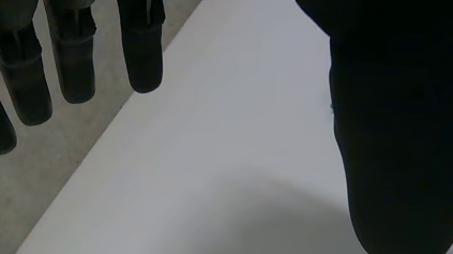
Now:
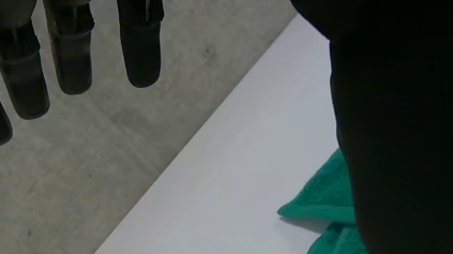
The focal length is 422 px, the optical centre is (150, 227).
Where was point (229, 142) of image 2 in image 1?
out of view
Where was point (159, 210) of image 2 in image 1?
[222, 9]
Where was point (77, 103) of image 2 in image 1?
out of view
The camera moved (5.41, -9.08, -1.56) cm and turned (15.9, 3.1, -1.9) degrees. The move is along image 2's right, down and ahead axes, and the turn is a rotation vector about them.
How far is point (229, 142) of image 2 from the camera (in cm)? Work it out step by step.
Same point in image 1: out of view, so can't triangulate
Depth by eye ≈ 56.2 cm
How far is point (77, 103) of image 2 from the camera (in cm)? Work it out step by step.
Same point in image 1: out of view, so can't triangulate
Depth by eye ≈ 65.2 cm
